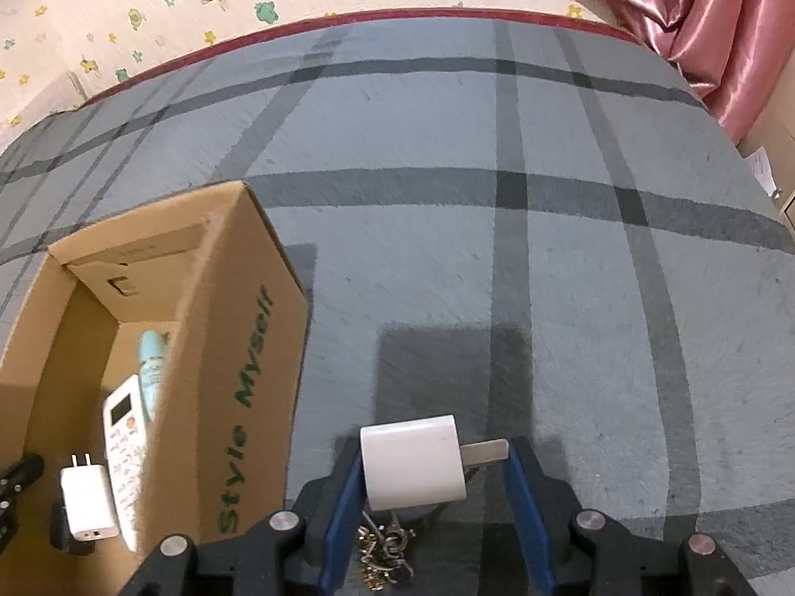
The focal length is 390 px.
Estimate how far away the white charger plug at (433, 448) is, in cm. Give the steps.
Actual size ≈ 2.6 cm
Endpoints: (429, 417), (441, 503)
Apparent size = √((441 − 429)² + (503 − 417)²) = 87 px
Depth = focal length × actual size ÷ apparent size = 390 × 2.6 ÷ 87 = 11.7 cm
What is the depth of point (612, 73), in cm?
45.5
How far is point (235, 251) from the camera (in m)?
0.16
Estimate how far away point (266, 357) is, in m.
0.19
